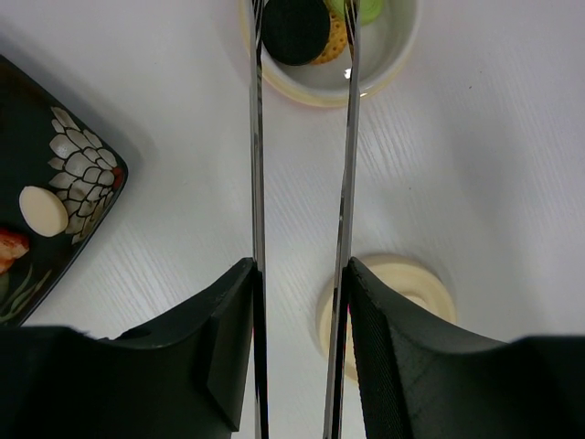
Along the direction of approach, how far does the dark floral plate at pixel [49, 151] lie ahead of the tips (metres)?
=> 0.123
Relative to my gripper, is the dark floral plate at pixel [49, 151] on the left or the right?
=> left
